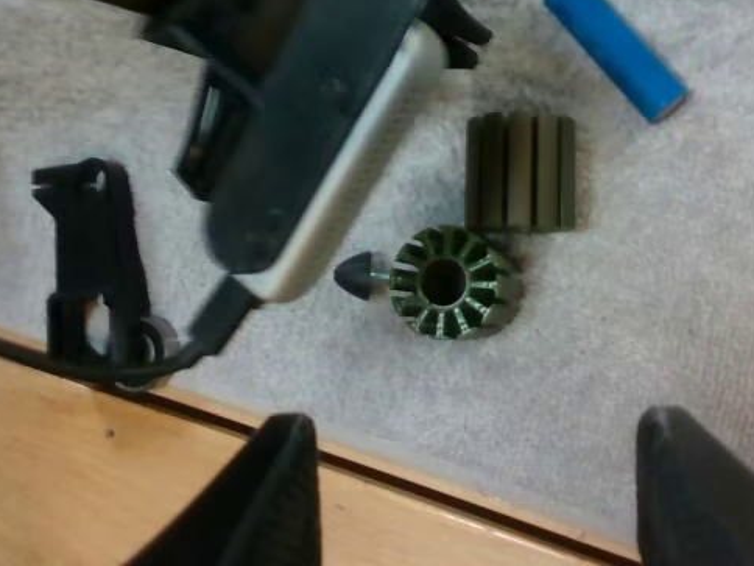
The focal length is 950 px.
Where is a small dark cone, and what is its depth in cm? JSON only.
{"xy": [354, 276], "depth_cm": 36.7}
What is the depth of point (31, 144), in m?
0.437
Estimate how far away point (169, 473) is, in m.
0.395
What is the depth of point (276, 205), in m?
0.229
